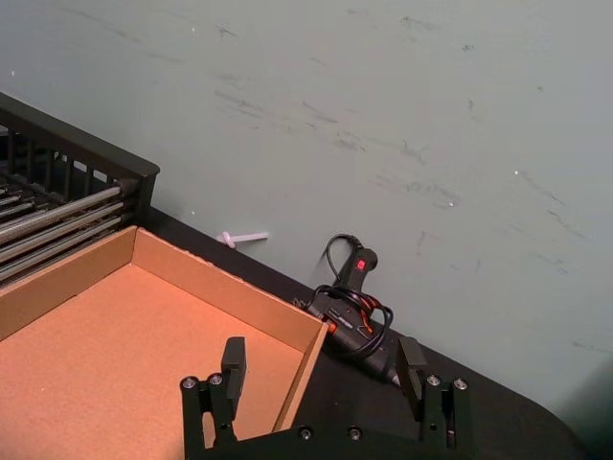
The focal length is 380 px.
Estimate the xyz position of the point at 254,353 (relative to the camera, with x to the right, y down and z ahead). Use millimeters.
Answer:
(-47, 100, 320)

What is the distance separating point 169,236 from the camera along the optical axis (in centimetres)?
42.9

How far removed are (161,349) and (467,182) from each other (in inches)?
11.95

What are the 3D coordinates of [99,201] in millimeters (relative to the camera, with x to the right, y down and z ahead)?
(-170, -28, 304)

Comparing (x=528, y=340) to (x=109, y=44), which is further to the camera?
(x=109, y=44)

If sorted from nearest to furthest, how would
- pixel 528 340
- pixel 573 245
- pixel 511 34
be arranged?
1. pixel 511 34
2. pixel 573 245
3. pixel 528 340

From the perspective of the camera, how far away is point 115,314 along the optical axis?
30.3 cm

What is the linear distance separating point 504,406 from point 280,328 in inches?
9.53

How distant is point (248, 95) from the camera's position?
1.288 ft

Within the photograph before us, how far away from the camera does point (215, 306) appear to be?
1.156 ft

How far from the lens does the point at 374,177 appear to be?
1.244 feet

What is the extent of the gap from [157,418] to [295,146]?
274mm

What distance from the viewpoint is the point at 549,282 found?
1.176 ft

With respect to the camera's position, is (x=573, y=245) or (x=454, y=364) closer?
(x=573, y=245)

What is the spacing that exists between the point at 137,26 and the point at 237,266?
28.4 cm

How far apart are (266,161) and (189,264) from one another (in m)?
0.140

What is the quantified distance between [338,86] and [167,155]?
0.222 meters

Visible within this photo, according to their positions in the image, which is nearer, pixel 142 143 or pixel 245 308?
pixel 245 308

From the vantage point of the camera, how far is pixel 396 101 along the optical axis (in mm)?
349

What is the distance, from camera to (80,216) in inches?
11.70

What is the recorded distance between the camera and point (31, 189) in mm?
380

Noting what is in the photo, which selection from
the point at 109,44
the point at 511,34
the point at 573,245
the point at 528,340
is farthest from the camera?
the point at 109,44

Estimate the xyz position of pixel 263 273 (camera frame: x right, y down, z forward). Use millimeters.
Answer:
(-51, 43, 429)
